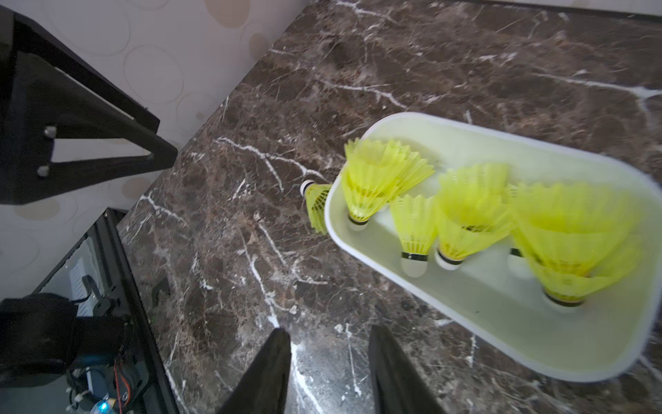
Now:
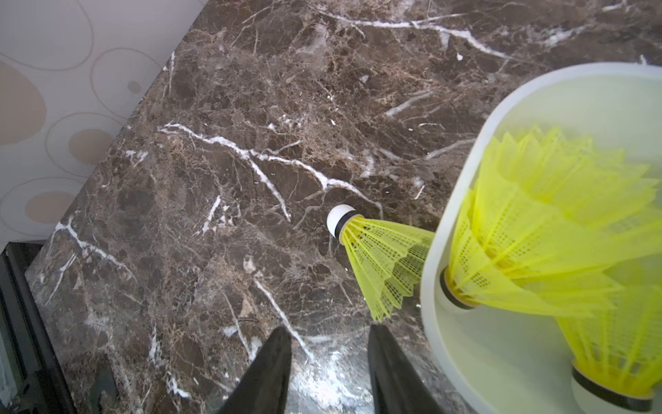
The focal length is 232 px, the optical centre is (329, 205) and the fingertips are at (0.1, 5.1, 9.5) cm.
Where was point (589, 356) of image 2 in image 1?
[406, 241]
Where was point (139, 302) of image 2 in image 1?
[188, 239]
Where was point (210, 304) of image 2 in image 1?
[231, 238]
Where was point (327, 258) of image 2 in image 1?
[300, 211]
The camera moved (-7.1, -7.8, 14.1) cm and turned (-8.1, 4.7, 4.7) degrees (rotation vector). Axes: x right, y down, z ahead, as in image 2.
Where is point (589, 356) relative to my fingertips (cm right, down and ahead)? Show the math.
Match in image 1: (406, 241)
Lens distortion: small
Without the rotation = (406, 241) rotated by (8.1, -4.7, -4.7) degrees = (386, 202)
Parallax in x = 386 - 589 = -203 px
Pixels from centre = 386 - 329 = 57 px
Depth = (focal length × move right - pixels from centre × move ahead) / parallax = (232 × (-7.1) - 57 × 14.1) / (-203) = (-1647.2 - 803.7) / (-203) = -2450.9 / (-203) = 12.1 cm
Right of the camera ≈ 13.6 cm
Down from the camera ≈ 7.4 cm
Offset = (right, down, depth) - fingertips = (13.6, 7.4, 12.1) - (0.1, 5.1, 9.5) = (13.5, 2.3, 2.6) cm
Between the fingers? no
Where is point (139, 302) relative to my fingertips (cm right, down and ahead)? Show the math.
Match in image 1: (188, 239)
Lens distortion: small
Without the rotation = (188, 239) rotated by (8.1, -4.7, -4.7) degrees = (165, 220)
Parallax in y = 220 - 302 = -82 px
Pixels from centre = 220 - 205 = 15 px
Depth = (focal length × move down - pixels from centre × move ahead) / parallax = (232 × (-7.8) - 15 × 14.1) / (-82) = (-1809.6 - 211.5) / (-82) = -2021.1 / (-82) = 24.6 cm
Right of the camera ≈ -20.3 cm
Down from the camera ≈ 9.6 cm
Offset = (right, down, depth) - fingertips = (-20.3, 9.6, 24.6) - (0.1, 5.1, 9.5) = (-20.4, 4.5, 15.1) cm
Between the fingers? no
